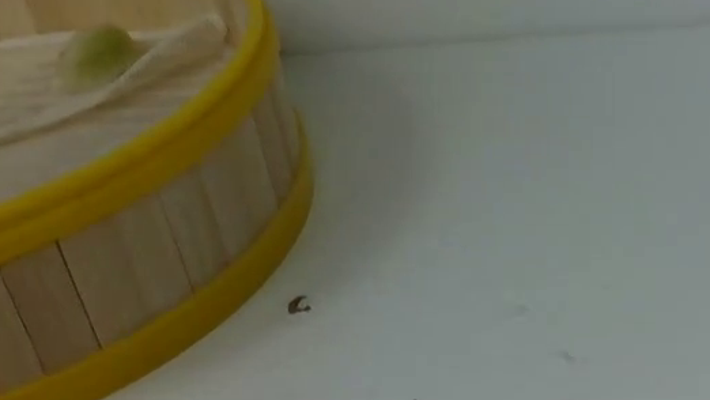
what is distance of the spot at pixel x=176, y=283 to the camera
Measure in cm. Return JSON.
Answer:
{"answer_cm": 42.7}
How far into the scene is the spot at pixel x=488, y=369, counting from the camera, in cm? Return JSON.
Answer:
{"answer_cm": 38.2}
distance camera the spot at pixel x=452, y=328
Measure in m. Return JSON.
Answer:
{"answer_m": 0.405}
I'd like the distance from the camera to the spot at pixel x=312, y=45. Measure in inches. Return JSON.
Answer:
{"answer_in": 24.9}
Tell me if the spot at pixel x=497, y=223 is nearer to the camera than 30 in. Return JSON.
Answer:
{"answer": true}
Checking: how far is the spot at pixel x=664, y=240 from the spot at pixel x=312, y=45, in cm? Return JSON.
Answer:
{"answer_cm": 26.5}
